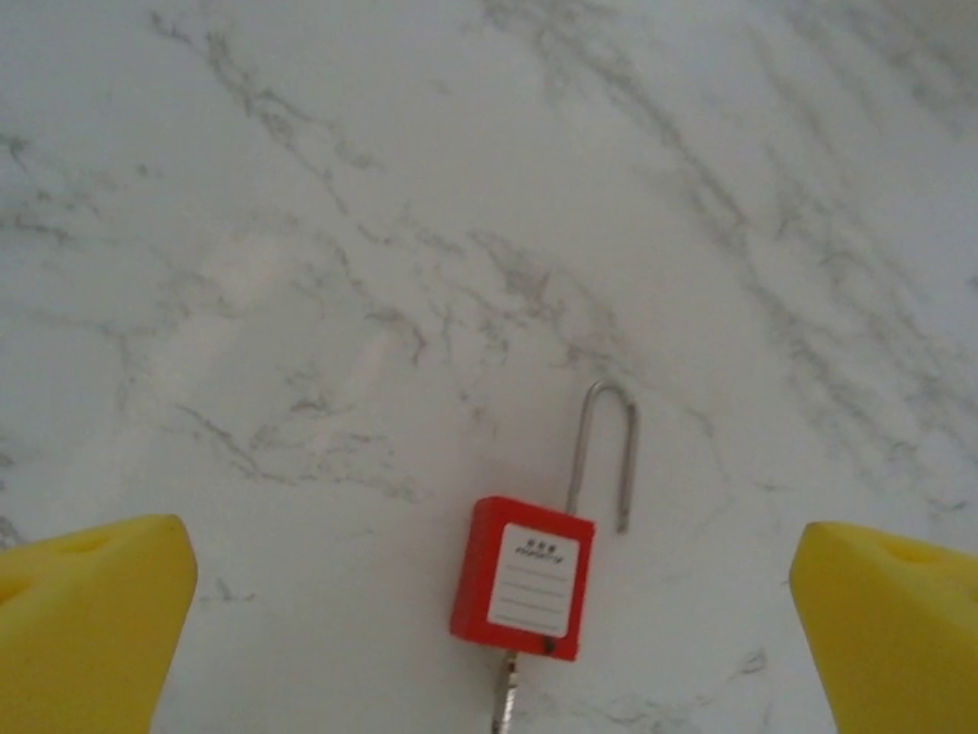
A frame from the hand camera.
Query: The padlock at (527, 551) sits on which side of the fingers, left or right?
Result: Right
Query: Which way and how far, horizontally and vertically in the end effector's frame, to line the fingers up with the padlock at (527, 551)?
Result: Right by 11 mm; down by 75 mm
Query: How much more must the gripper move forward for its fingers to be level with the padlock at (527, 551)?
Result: 70 mm
